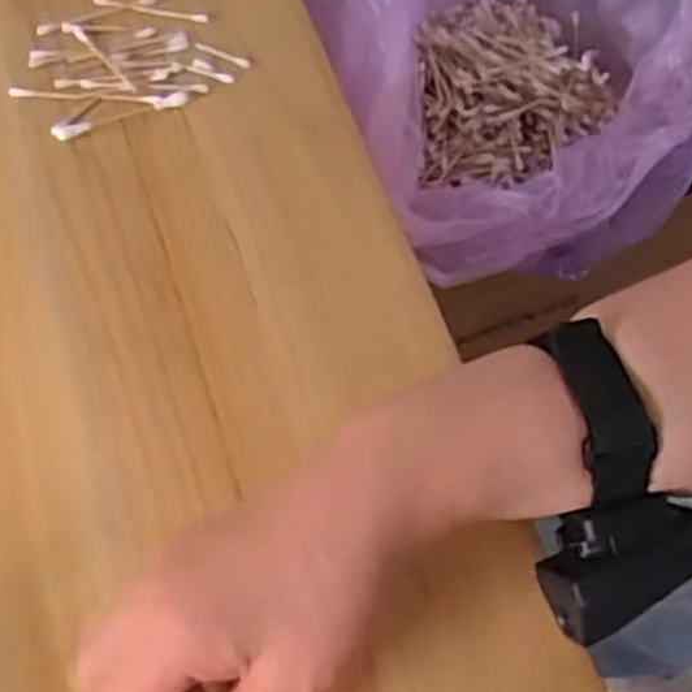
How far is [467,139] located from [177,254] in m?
0.260

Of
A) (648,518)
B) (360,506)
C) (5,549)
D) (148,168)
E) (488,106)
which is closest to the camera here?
(360,506)

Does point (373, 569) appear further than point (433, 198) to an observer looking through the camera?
No

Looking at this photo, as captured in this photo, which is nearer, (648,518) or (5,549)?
(648,518)

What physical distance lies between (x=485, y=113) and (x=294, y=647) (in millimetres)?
457

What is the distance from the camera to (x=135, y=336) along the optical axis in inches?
19.29

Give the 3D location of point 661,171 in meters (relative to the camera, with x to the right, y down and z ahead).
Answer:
(0.212, -0.117, 0.648)

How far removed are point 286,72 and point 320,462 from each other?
0.308 m

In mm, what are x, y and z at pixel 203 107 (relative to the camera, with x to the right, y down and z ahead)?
(-82, -137, 562)

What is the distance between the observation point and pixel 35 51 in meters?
0.577

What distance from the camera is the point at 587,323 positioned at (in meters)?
0.365

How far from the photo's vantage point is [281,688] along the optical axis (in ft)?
1.080

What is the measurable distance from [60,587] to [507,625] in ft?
0.596

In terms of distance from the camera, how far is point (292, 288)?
0.509 metres

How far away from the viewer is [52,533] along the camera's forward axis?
16.76 inches

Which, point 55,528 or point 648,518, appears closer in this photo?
point 648,518

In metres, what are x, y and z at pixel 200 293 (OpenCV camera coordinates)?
(-0.074, -0.027, 0.507)

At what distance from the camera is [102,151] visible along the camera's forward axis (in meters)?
0.550

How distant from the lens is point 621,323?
0.367m

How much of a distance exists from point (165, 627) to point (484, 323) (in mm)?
478

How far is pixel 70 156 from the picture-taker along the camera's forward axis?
54.8cm

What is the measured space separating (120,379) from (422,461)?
191 mm

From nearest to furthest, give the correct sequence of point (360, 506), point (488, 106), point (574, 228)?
point (360, 506), point (574, 228), point (488, 106)
